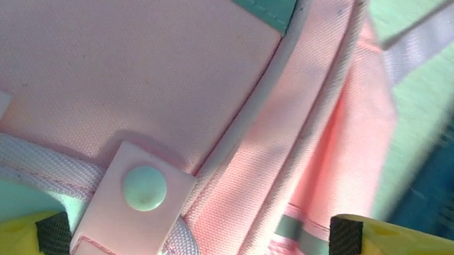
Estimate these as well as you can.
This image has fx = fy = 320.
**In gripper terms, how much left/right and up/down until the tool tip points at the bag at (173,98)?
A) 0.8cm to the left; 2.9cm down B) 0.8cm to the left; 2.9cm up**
B)

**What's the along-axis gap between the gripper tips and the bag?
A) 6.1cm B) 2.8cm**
B)

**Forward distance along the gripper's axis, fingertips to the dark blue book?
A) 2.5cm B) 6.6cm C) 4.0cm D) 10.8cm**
D)

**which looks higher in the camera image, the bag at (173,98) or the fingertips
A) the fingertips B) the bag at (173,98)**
B)

